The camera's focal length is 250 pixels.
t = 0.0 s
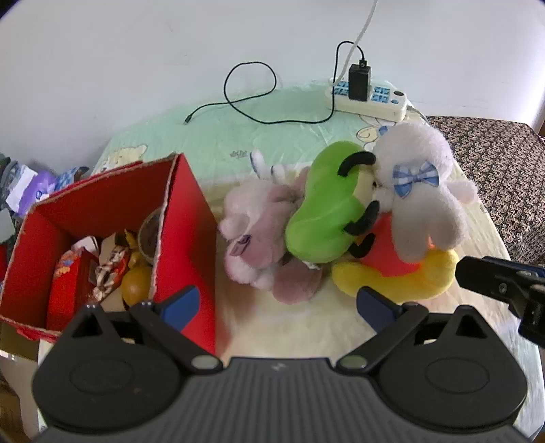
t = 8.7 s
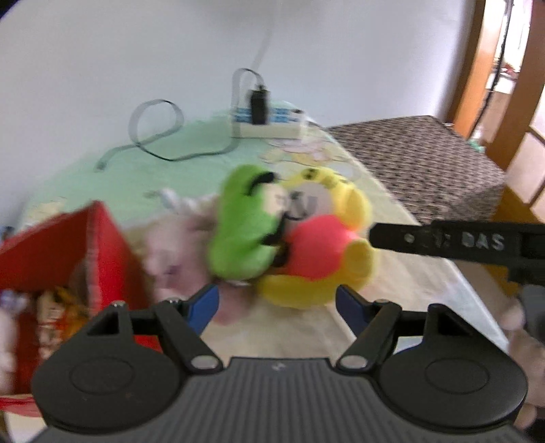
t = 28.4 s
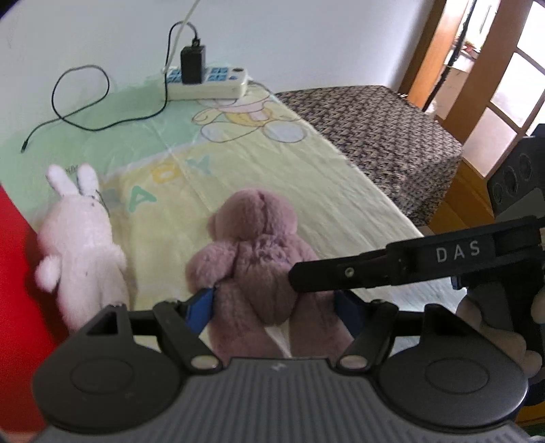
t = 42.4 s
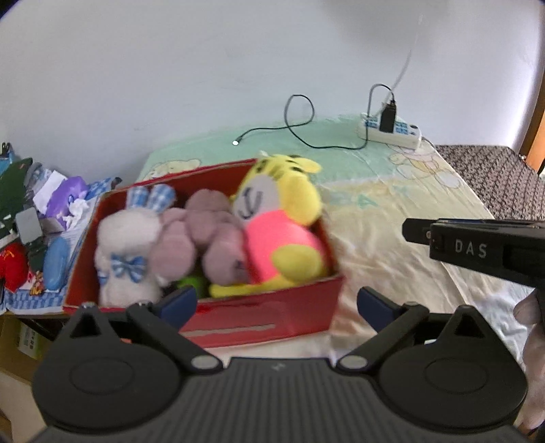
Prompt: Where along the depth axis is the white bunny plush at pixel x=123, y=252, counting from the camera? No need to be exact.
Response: ~21 centimeters

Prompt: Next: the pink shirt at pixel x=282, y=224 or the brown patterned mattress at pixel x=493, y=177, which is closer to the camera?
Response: the pink shirt

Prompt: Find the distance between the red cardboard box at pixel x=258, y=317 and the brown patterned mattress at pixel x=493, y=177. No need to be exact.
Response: ~94 centimeters

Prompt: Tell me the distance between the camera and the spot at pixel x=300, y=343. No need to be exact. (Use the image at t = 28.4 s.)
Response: ~13 centimeters

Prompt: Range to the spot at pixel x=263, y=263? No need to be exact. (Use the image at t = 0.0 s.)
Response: ~22 centimeters

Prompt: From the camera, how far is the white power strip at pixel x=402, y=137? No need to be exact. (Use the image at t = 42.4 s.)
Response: ~54 centimeters

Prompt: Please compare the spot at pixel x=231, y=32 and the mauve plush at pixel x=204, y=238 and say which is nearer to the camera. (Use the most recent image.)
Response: the mauve plush at pixel x=204, y=238

